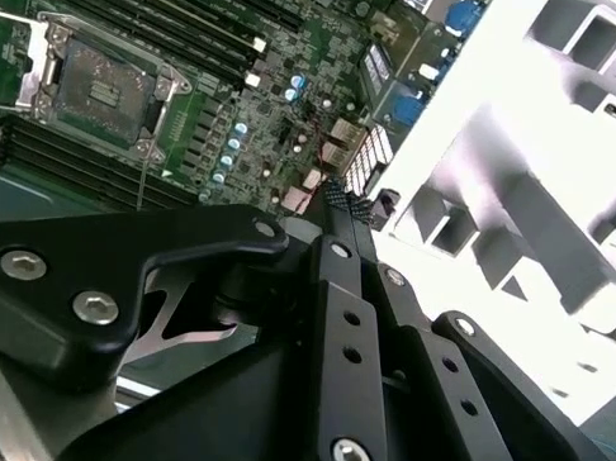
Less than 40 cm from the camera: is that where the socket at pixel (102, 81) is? yes
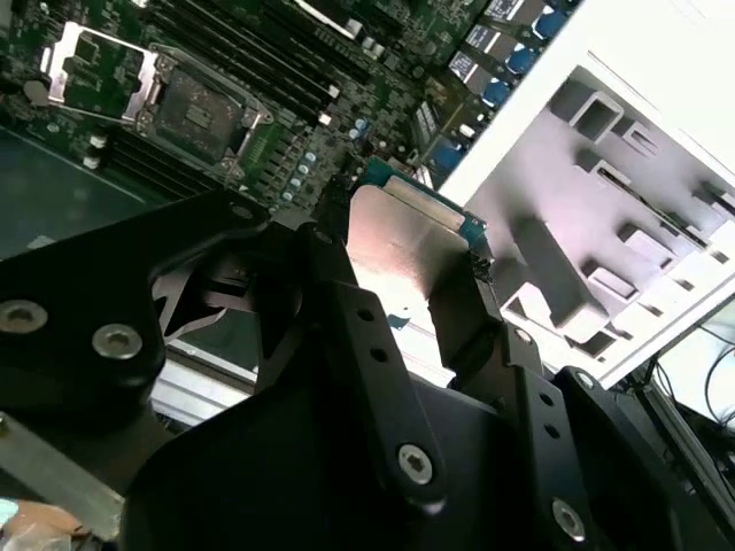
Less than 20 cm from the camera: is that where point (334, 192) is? yes
